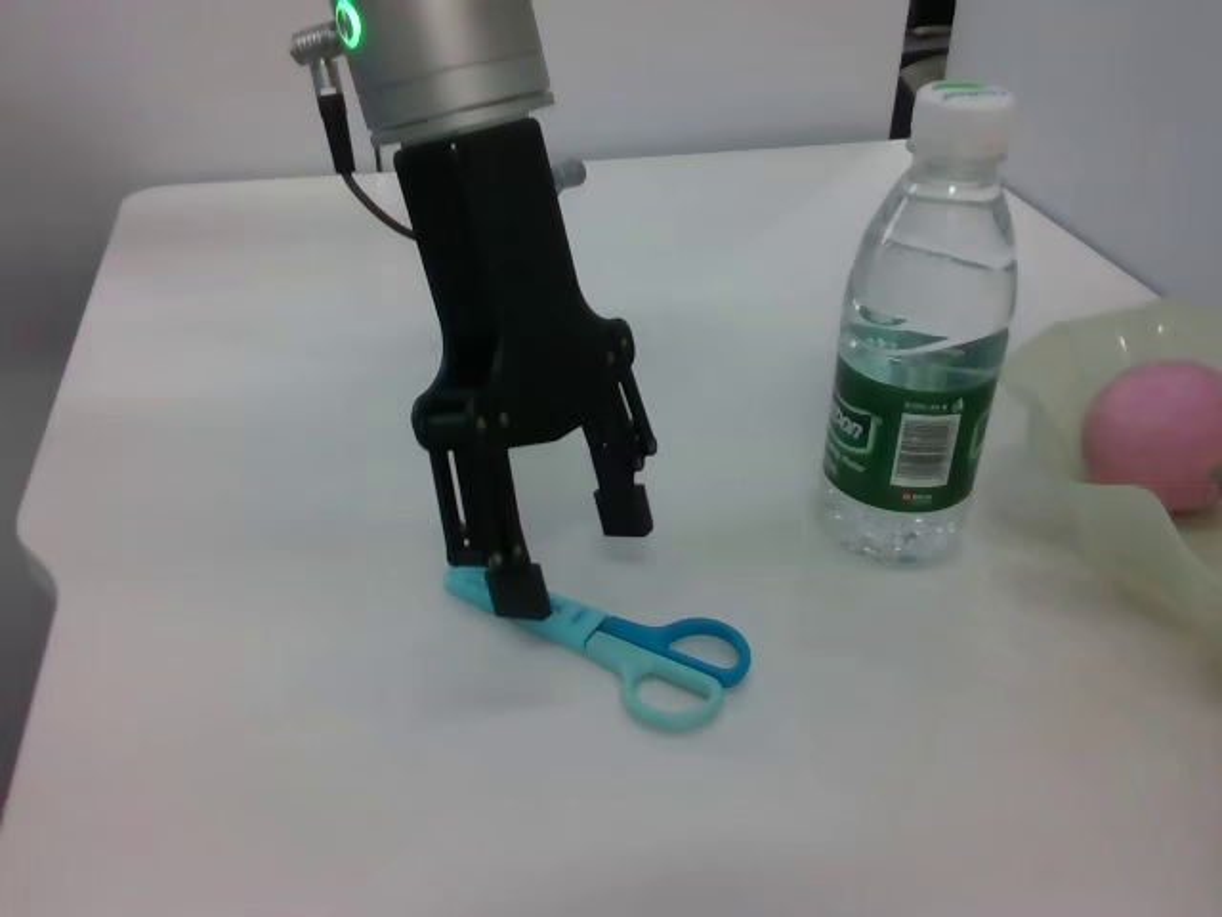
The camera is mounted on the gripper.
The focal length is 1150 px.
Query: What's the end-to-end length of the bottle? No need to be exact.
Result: The estimate for the length of the bottle is 0.18 m.
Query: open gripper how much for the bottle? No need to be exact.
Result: To grasp the bottle, the gripper must open about 0.06 m.
